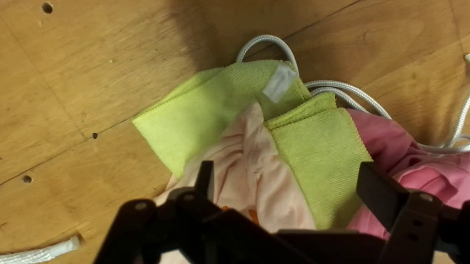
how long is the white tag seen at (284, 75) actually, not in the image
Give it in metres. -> I make the white tag seen at (284, 75) about 0.032 m.
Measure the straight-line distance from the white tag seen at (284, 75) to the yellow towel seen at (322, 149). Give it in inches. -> Around 2.8 in.
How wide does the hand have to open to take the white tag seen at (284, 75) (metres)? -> That'd be about 0.018 m.
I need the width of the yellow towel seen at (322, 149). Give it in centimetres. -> My estimate is 6.4 cm.
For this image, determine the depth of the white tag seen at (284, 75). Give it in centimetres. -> The white tag seen at (284, 75) sits about 23.5 cm away.
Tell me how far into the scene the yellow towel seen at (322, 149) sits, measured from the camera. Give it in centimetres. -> The yellow towel seen at (322, 149) sits about 23.1 cm away.
